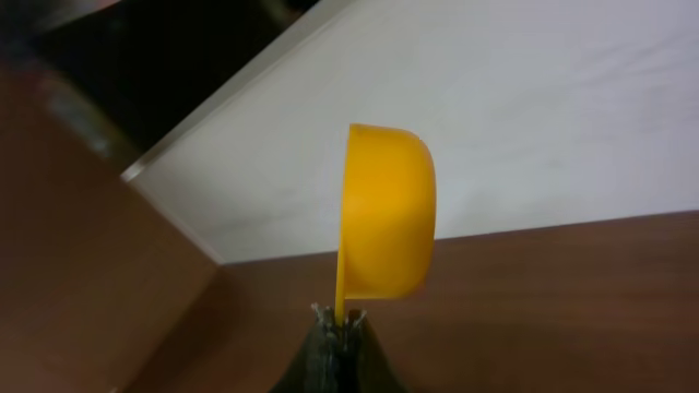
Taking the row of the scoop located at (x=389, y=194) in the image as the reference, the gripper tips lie below it.
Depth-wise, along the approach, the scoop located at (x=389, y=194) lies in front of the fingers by 1.5 cm.
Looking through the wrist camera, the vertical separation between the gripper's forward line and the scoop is 3.2 cm up.
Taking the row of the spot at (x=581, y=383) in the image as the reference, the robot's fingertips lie above it.
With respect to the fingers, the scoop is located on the right.
